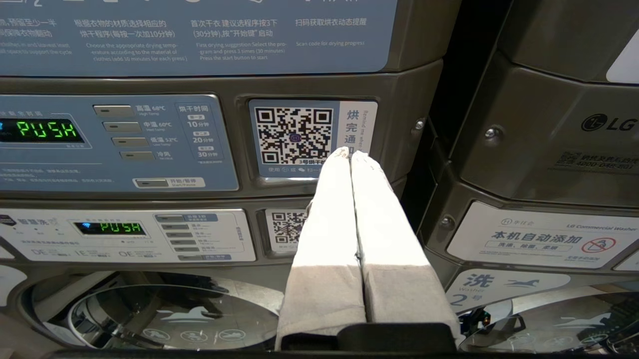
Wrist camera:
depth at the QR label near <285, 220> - 35.5 centimeters
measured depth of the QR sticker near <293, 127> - 26.4 centimeters
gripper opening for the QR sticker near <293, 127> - 6.0 centimeters
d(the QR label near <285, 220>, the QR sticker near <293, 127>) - 12.5 centimeters
